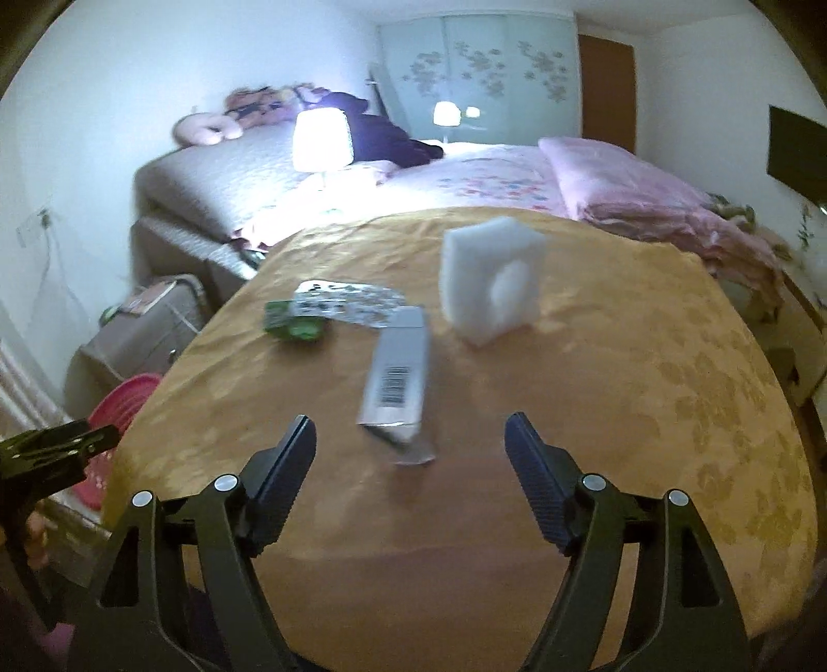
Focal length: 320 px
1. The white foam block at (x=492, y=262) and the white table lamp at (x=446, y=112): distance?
A string stretched from the white foam block at (x=492, y=262) to the white table lamp at (x=446, y=112) would measure 245cm.
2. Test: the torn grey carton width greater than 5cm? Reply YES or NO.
NO.
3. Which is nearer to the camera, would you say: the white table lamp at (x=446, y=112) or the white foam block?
In the depth comparison of the white table lamp at (x=446, y=112) and the white foam block, the closer one is the white foam block.
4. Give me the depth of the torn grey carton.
Along the camera's viewing axis, the torn grey carton is 17cm out.
